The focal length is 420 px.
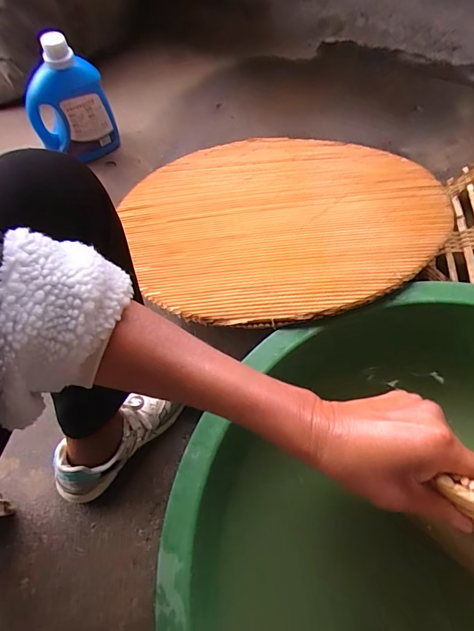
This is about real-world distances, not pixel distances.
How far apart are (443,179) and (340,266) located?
0.547 m

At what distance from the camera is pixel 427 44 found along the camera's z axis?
118.6 cm

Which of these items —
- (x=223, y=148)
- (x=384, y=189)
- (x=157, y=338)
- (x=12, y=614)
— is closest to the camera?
(x=157, y=338)

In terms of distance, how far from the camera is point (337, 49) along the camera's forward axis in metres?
1.300

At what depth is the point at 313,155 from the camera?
97.1 centimetres

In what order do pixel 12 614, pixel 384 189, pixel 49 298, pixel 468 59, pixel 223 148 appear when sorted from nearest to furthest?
pixel 49 298, pixel 12 614, pixel 384 189, pixel 223 148, pixel 468 59

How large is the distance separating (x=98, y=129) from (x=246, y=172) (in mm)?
403

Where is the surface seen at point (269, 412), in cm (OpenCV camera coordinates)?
(2.2, 6.5, 28.1)

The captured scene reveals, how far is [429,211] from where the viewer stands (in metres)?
0.745

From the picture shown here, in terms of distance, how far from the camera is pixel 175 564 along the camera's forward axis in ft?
1.509

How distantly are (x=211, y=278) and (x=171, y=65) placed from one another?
1128 millimetres

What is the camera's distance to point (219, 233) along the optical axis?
0.770 metres

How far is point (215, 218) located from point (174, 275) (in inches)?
6.89

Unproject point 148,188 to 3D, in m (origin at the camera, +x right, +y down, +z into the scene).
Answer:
(-0.198, -0.287, 0.939)

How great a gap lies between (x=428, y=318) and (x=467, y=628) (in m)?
0.430

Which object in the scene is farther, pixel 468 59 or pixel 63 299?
pixel 468 59

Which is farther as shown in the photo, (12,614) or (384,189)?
(384,189)

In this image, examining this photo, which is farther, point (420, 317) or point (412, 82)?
point (412, 82)

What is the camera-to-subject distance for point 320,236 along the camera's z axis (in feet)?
2.360

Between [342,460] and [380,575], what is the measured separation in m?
0.489

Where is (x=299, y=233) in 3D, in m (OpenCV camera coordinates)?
(0.110, -0.145, 0.735)

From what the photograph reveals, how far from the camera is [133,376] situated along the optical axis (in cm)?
30.6

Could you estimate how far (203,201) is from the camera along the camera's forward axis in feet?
2.853
